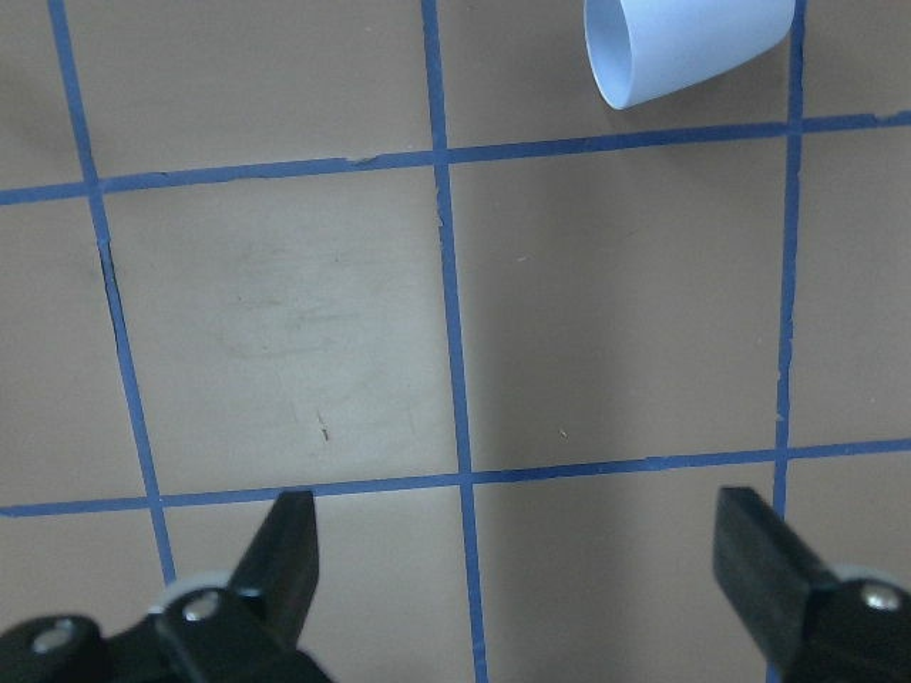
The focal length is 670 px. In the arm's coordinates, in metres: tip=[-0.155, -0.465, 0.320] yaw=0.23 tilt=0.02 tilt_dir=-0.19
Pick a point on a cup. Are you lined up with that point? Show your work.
Cup: at (652, 49)
Spot straight below the gripper: (483, 297)
Gap right in the picture ≈ 0.093 m
Gap up in the picture ≈ 0.149 m
Picture right, in the arm's axes = (cos(yaw), sin(yaw)) = (cos(0.23), sin(0.23)) = (0.974, 0.228)
Picture up, in the arm's axes = (-sin(yaw), cos(yaw)) = (-0.228, 0.974)
Move = gap right * picture right + gap up * picture up = 0.093 * (0.974, 0.228) + 0.149 * (-0.228, 0.974) = (0.057, 0.166) m
Target = tip + move = (-0.155, -0.465) + (0.057, 0.166) = (-0.098, -0.299) m
Distance to move = sqrt(0.057^2 + 0.166^2) = 0.176 m
Lined up (within 0.02 m)? 0.176 >= 0.02, so no
